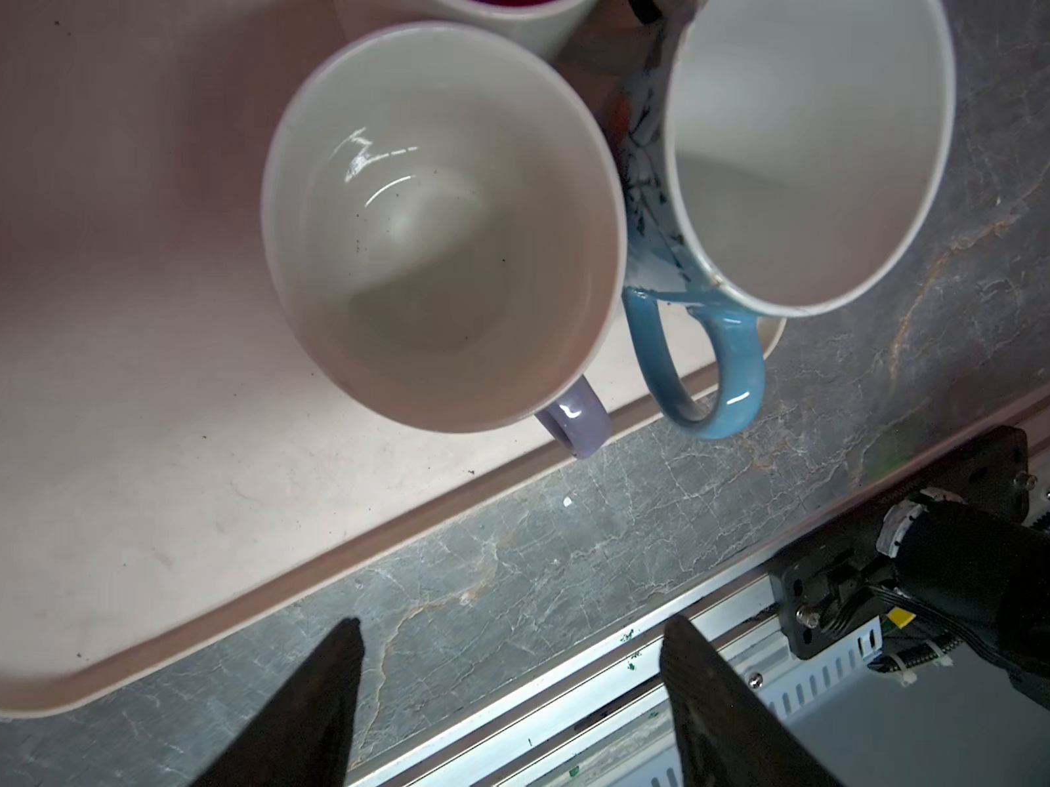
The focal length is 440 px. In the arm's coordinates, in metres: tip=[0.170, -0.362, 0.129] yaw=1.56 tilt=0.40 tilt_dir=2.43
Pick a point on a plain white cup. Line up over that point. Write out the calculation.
Plain white cup: at (444, 225)
Spot straight below the gripper: (446, 465)
Gap right in the picture ≈ -0.001 m
Gap up in the picture ≈ 0.095 m
Picture right, in the arm's axes = (cos(yaw), sin(yaw)) = (cos(1.56), sin(1.56)) = (0.011, 1.000)
Picture up, in the arm's axes = (-sin(yaw), cos(yaw)) = (-1.000, 0.011)
Move = gap right * picture right + gap up * picture up = -0.001 * (0.011, 1.000) + 0.095 * (-1.000, 0.011) = (-0.095, 0.000) m
Goal = tip + move = (0.170, -0.362) + (-0.095, 0.000) = (0.075, -0.362) m
Length of the move = sqrt((-0.095)^2 + 0.000^2) = 0.095 m
Lined up before the move (within 0.02 m)? 0.095 >= 0.02, so no
